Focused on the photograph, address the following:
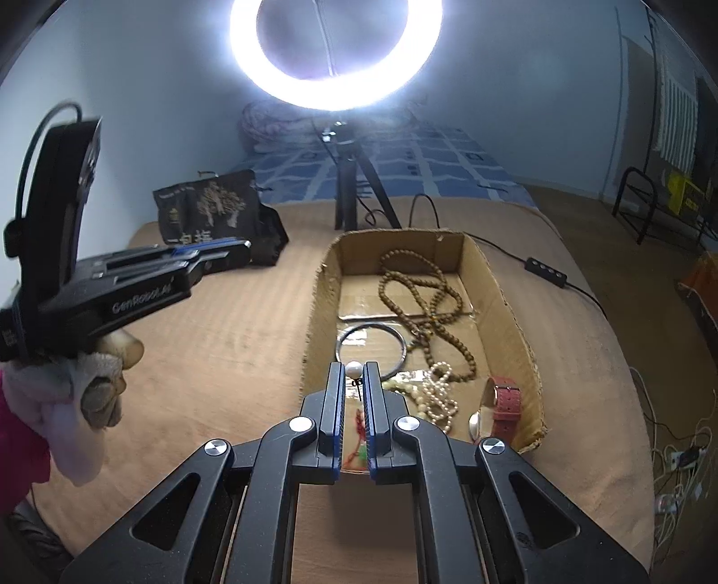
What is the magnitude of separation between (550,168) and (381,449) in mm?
1920

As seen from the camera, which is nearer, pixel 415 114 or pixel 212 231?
pixel 212 231

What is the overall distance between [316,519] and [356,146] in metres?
0.395

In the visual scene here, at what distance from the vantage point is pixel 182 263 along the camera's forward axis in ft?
0.402

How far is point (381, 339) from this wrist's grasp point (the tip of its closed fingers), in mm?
157

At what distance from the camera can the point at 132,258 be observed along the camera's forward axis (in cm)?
13.4

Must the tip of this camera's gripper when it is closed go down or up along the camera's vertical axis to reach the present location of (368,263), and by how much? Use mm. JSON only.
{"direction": "up", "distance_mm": 82}

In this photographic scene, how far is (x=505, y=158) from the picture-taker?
131.4cm

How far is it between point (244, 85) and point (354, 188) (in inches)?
43.47

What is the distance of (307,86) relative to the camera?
25.6 cm

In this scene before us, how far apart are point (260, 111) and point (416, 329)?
1.075 metres

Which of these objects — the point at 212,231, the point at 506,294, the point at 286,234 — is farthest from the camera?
the point at 286,234

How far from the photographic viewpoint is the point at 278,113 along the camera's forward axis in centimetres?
88.9

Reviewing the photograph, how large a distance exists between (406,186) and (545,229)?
0.332 m

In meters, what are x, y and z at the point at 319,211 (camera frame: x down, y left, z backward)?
(-0.170, 0.065, -0.516)

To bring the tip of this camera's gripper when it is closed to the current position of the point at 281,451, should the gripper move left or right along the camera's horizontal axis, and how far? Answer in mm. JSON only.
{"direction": "left", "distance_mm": 20}

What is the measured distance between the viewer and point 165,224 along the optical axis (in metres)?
0.399

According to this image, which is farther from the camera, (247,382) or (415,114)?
(415,114)

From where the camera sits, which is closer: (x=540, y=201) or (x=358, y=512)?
(x=358, y=512)

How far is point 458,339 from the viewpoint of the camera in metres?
0.273

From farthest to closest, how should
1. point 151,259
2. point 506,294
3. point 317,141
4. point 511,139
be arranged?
point 511,139
point 317,141
point 506,294
point 151,259

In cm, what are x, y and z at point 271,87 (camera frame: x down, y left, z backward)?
(-26.6, 10.3, -26.1)

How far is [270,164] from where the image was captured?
0.871m

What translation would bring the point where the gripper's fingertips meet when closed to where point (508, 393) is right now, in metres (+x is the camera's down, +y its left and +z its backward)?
(0.029, -0.107, -0.034)

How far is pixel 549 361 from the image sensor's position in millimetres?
238

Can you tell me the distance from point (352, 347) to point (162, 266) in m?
0.202

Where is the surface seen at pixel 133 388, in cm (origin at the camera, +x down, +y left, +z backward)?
(11.5, 28.1, -25.8)
